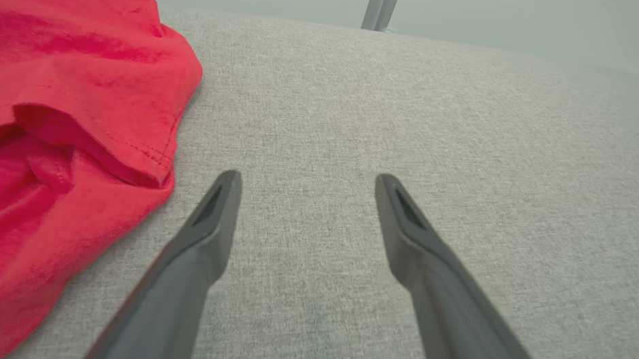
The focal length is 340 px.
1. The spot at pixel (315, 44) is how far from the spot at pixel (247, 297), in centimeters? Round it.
25 centimeters
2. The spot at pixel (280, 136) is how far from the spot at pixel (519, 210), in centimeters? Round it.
16 centimeters
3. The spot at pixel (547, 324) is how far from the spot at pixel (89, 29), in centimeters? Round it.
28 centimeters
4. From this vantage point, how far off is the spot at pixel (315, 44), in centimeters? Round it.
It's about 31 centimeters away.
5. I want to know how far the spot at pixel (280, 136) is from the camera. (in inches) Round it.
Depth: 8 inches.
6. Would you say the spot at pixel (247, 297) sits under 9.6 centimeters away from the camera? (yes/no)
No.
